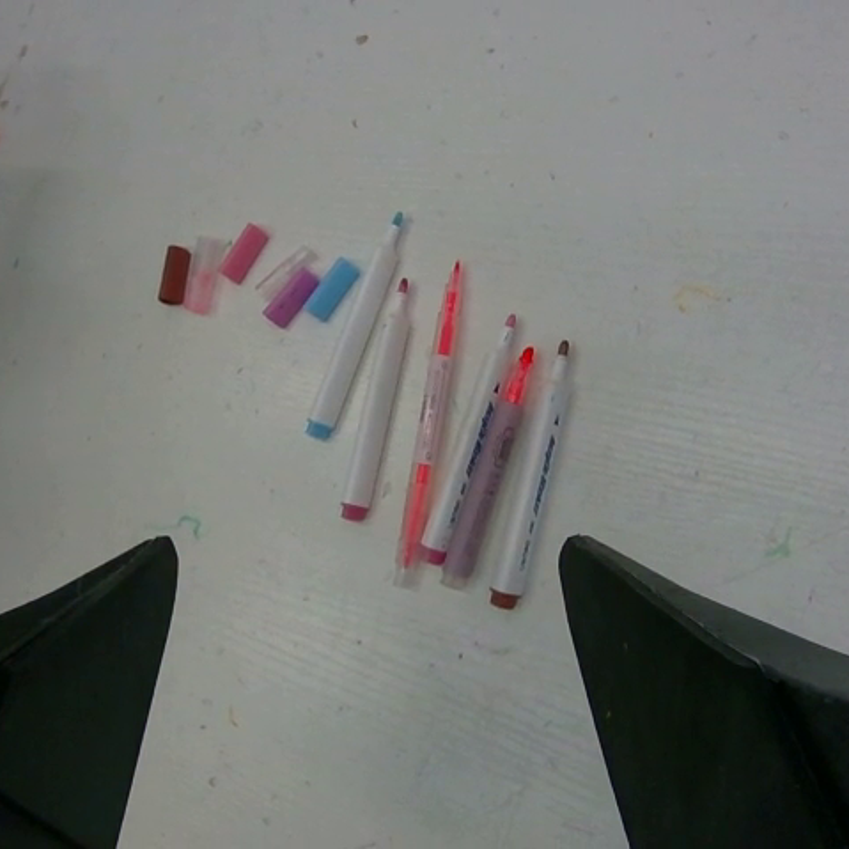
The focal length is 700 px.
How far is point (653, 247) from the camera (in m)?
0.285
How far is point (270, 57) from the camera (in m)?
0.377
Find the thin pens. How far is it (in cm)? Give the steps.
Position in the image: (378, 397)
Opposite edges: (353, 520), (407, 280)
Size in the image = sqrt((407 - 353)**2 + (520 - 280)**2) = 246 px
Physical size ~ 11.2 cm
Distance = focal length * physical size / size in the image = 700 * 11.2 / 246 = 31.9 cm
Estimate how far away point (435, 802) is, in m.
0.284
